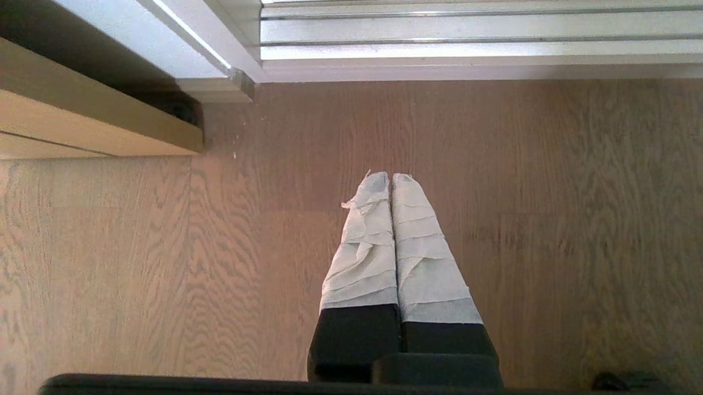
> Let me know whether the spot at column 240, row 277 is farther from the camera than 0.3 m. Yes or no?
yes
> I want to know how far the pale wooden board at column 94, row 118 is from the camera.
0.375 m
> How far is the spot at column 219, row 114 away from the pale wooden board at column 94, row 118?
0.261 m
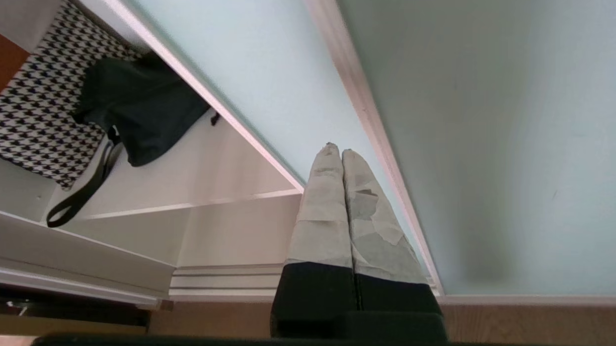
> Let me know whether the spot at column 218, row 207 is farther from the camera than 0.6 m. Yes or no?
yes
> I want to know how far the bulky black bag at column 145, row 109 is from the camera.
0.644 m
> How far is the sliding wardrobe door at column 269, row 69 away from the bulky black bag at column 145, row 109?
0.539 m
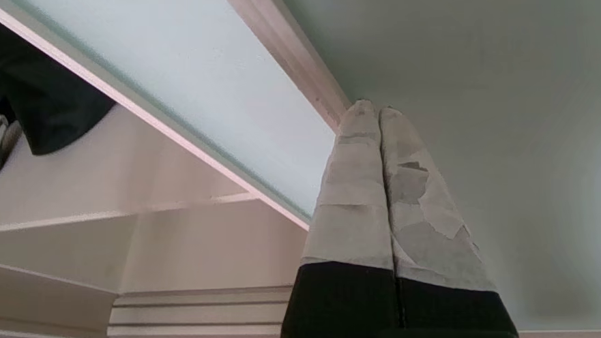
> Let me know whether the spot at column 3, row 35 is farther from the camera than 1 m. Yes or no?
no
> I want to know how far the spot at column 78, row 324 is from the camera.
1.014 m
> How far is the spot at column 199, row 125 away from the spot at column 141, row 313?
0.935 m
